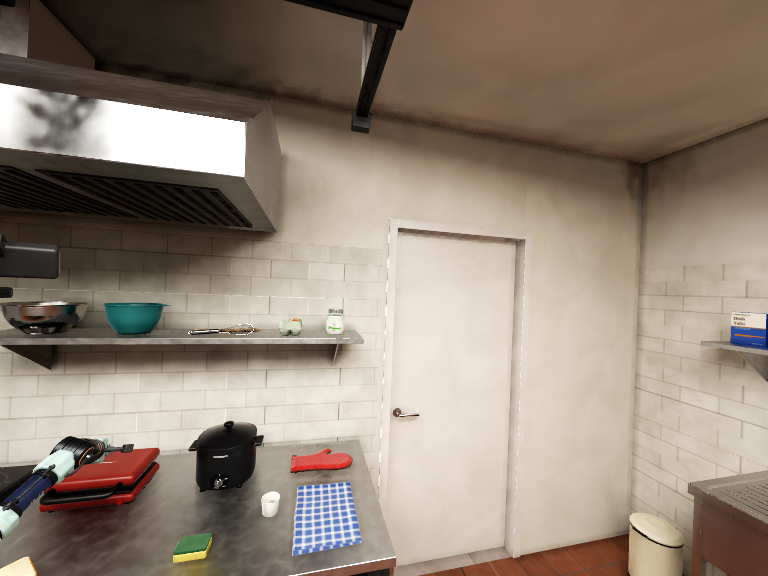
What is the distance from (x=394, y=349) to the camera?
1886mm

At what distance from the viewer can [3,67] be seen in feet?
2.719

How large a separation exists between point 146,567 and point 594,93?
104.07 inches

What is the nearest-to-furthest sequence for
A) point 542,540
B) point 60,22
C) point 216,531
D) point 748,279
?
point 216,531, point 60,22, point 748,279, point 542,540

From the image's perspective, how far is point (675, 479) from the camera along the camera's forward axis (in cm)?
198.8

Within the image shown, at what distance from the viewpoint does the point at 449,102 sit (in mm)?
1635

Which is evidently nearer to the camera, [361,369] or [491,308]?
[361,369]

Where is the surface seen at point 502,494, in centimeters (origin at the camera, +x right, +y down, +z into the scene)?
(82.4, 143.7, 207.8)

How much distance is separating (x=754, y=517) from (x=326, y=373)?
1950mm

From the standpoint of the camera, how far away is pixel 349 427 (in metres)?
1.738

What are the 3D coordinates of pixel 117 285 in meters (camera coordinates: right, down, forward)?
(-1.305, -0.012, 1.462)

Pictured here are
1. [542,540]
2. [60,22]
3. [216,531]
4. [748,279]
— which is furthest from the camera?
[542,540]

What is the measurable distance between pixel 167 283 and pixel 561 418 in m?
2.593

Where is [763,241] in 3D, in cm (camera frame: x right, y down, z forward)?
(209.3, -25.7, 164.7)

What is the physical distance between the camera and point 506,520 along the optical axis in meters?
2.080

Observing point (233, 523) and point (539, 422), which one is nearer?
point (233, 523)

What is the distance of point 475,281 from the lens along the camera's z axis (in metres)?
2.020

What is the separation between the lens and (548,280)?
2.068 metres

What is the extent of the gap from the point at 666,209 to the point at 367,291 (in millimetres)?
2195

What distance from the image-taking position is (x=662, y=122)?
1737 mm

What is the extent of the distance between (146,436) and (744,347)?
3.017 m

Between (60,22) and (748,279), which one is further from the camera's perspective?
(748,279)

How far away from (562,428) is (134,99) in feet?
9.060
